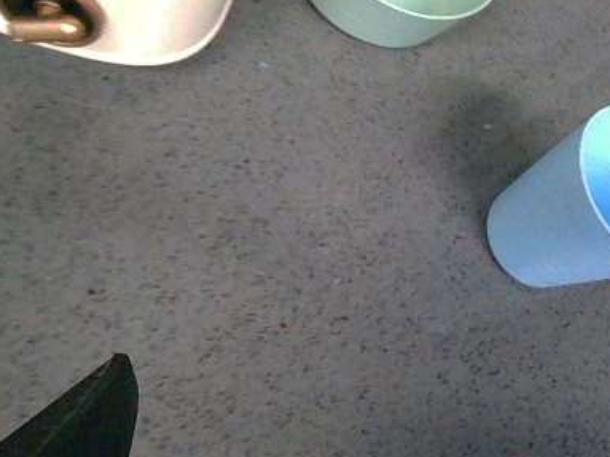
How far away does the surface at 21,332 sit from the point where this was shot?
0.241 meters from the camera.
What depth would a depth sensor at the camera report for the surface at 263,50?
Somewhere near 0.325 meters.
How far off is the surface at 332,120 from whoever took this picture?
0.326 meters from the camera.
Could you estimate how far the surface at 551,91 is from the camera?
0.397 meters from the camera.
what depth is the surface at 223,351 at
The surface at 223,351 sits about 0.266 meters away.
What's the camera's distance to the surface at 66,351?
I'd say 0.244 meters.
